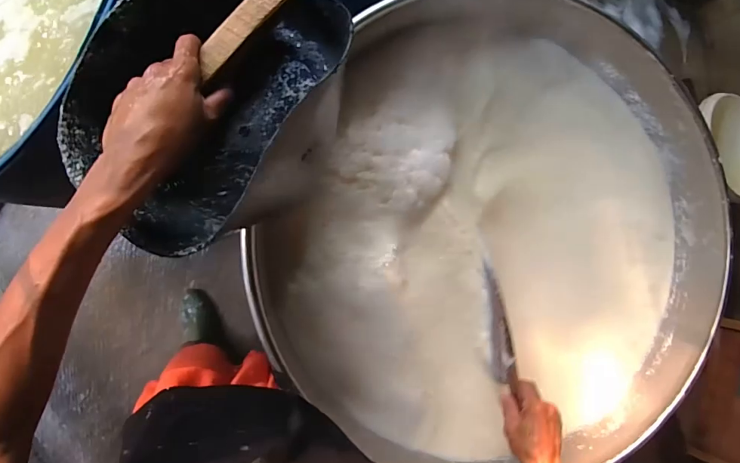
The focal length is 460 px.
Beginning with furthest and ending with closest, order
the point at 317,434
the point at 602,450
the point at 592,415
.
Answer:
the point at 592,415
the point at 602,450
the point at 317,434

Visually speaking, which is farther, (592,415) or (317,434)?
(592,415)

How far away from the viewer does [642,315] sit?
0.776 meters

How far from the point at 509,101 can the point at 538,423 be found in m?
0.526

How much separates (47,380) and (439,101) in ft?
2.148

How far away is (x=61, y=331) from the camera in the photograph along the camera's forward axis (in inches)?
11.16

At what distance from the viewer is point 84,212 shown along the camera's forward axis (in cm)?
28.7

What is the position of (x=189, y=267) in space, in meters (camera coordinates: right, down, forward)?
(-0.550, 0.099, 1.329)

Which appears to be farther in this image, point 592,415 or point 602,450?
point 592,415

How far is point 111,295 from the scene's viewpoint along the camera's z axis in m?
1.311

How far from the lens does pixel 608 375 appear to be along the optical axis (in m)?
0.753

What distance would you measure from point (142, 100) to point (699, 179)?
2.826 ft

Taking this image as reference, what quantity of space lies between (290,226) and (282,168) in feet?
0.898

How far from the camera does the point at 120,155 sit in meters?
0.312

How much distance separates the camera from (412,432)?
687mm

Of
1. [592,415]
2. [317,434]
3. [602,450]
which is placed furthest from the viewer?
[592,415]

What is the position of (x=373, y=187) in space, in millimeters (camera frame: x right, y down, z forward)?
(4, -67, 695)

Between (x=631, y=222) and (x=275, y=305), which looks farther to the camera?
(x=631, y=222)

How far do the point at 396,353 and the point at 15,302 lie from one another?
554mm

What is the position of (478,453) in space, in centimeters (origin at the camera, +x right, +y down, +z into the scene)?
(18.4, 37.4, 70.2)

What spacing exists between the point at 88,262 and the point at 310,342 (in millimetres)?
422

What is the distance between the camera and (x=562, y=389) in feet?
2.457

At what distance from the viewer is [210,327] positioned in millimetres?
1311
